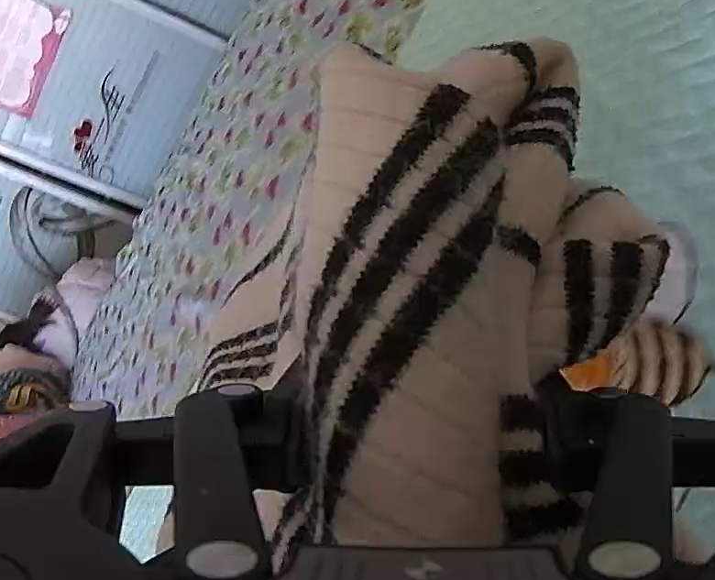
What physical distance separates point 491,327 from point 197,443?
41mm

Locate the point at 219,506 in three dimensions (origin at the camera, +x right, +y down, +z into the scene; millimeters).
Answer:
(-15, 23, 71)

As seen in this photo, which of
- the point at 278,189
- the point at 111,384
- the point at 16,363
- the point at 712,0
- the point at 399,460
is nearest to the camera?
the point at 399,460

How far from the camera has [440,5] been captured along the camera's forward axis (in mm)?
508

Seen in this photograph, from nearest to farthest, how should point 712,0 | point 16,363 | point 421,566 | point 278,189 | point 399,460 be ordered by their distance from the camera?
point 421,566
point 399,460
point 712,0
point 278,189
point 16,363

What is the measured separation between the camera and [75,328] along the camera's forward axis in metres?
1.797

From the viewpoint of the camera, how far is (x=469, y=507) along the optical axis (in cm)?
8.8

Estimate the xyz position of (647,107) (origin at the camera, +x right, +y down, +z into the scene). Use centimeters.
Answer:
(13.8, -8.6, 30.0)

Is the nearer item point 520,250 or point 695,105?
point 520,250

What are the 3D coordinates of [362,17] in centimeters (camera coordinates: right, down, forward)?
(0.2, -27.4, 65.9)

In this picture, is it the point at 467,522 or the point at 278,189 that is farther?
the point at 278,189

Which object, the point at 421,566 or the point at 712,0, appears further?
the point at 712,0

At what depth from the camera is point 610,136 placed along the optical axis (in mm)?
317

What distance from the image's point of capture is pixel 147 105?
2221mm

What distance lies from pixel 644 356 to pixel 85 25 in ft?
7.187

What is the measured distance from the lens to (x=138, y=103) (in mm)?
2210

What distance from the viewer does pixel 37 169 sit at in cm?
226.3

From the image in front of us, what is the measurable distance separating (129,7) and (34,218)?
88.6 cm

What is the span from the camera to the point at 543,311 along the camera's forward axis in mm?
102

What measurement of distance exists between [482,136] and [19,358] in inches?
74.00

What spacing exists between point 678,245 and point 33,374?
1.724 meters

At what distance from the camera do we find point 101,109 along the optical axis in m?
2.186

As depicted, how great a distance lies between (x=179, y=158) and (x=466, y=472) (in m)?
1.237
